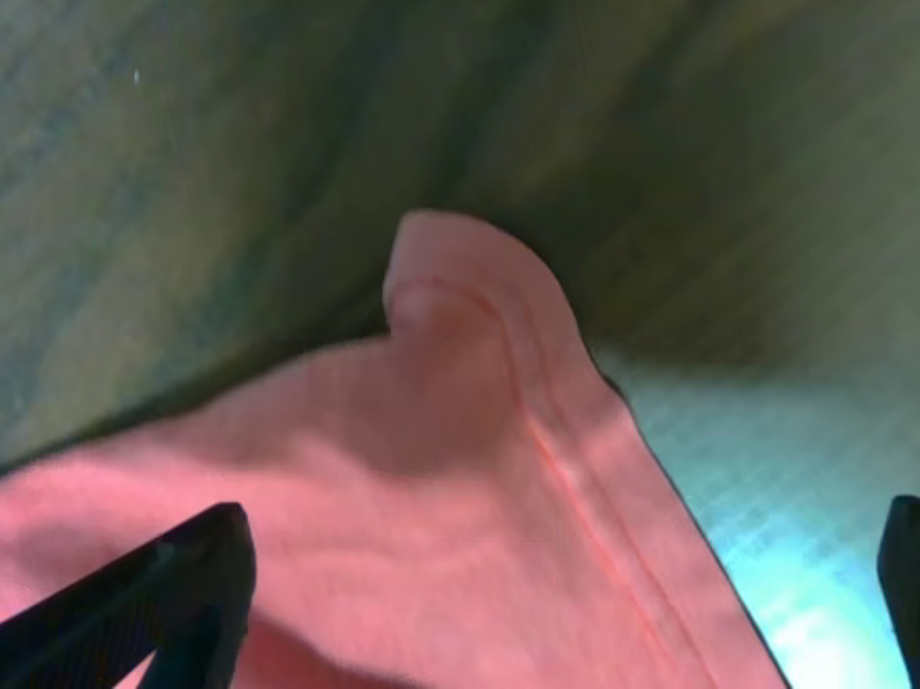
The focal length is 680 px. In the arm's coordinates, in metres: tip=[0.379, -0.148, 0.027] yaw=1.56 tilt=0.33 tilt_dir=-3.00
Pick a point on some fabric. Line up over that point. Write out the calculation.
Fabric: pixel (486, 559)
Spot straight below the gripper: (570, 470)
Gap right in the picture: about -0.017 m
Gap up in the picture: about -0.018 m
Picture right, in the arm's axes = (cos(yaw), sin(yaw)) = (cos(1.56), sin(1.56)) = (0.011, 1.000)
Picture up, in the arm's axes = (-sin(yaw), cos(yaw)) = (-1.000, 0.011)
Move = gap right * picture right + gap up * picture up = -0.017 * (0.011, 1.000) + (-0.018) * (-1.000, 0.011) = (0.018, -0.017) m
Target = tip + move = (0.379, -0.148) + (0.018, -0.017) = (0.397, -0.165) m
Length of the move = sqrt(0.018^2 + (-0.017)^2) = 0.025 m
Lined up before moving (within 0.02 m)? 0.025 >= 0.02, so no
